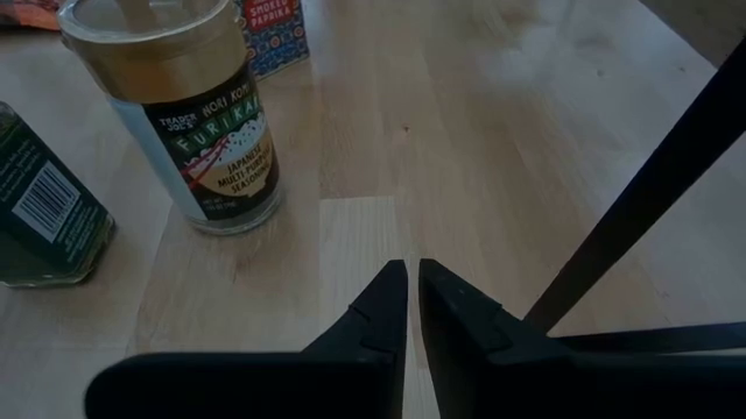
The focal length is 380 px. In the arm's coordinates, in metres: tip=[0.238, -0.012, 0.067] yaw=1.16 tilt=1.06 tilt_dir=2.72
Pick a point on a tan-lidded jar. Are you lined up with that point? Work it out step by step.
Tan-lidded jar: at (159, 48)
Where the gripper would land, going straight down: (395, 367)
Error right in the picture ≈ -0.086 m
Error up in the picture ≈ 0.070 m
Picture right, in the arm's axes = (cos(yaw), sin(yaw)) = (cos(1.16), sin(1.16)) = (0.399, 0.917)
Picture up, in the arm's axes = (-sin(yaw), cos(yaw)) = (-0.917, 0.399)
Move = error right × picture right + error up × picture up = -0.086 × (0.399, 0.917) + 0.070 × (-0.917, 0.399) = (-0.099, -0.051) m
New position = tip + move = (0.238, -0.012) + (-0.099, -0.051) = (0.139, -0.063) m
Length of the move = √((-0.099)² + (-0.051)²) = 0.111 m
Lined up (within 0.02 m)? 0.111 ≥ 0.02, so no
